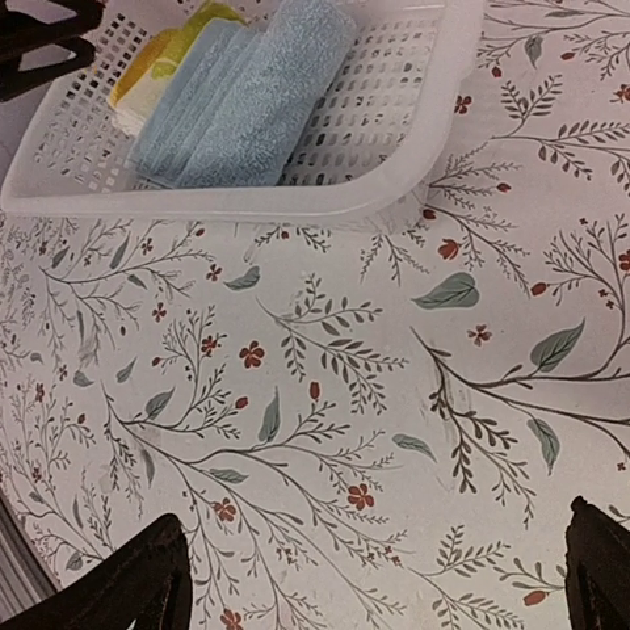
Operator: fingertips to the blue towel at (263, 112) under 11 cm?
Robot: no
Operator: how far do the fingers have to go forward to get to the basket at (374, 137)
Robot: 23.1 cm more.
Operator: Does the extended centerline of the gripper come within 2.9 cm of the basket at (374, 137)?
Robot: no
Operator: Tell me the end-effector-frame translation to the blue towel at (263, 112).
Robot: You'd move 6.4 cm left, 9.1 cm up and 20.5 cm forward.
